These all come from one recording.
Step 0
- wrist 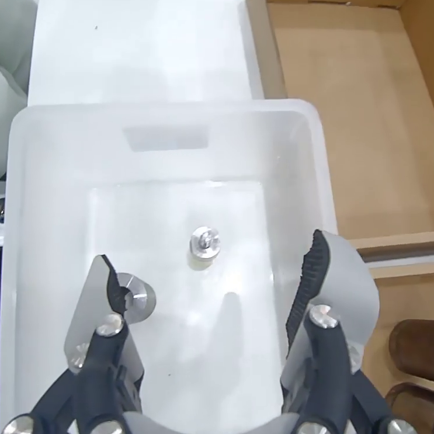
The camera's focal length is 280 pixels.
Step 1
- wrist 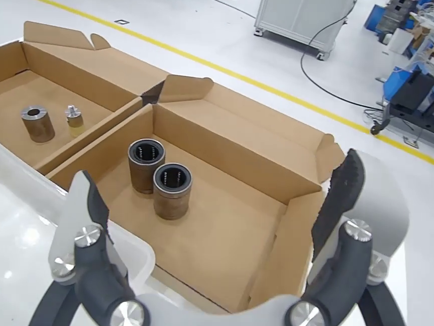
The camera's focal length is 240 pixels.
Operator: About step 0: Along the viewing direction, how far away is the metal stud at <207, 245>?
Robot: ~21.2 centimetres.
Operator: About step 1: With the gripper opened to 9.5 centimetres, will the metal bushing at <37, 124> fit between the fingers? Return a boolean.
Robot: True
